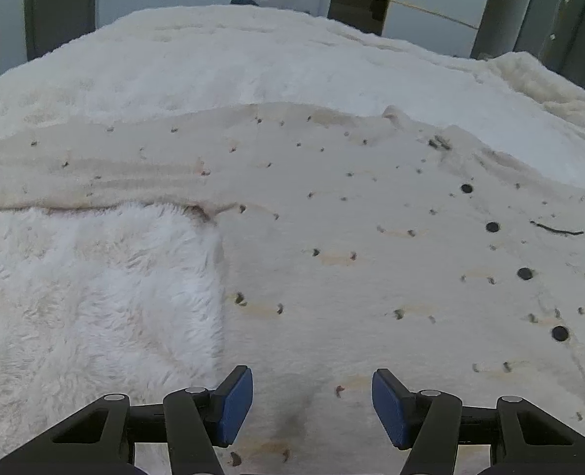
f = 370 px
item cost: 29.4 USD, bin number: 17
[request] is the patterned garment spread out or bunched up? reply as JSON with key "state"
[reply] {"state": "spread out"}
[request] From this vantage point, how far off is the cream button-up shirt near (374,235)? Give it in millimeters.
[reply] 311 mm.
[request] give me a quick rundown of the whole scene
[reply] A cream garment with small brown marks and dark buttons lies spread out on a fluffy white surface. Dark gripper parts poke in along the bottom edge, and some dark and grey shapes show at the top in the background.
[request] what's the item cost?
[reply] 29.4 USD
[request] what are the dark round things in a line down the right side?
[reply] dark buttons
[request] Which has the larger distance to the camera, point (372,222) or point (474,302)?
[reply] Point (372,222).
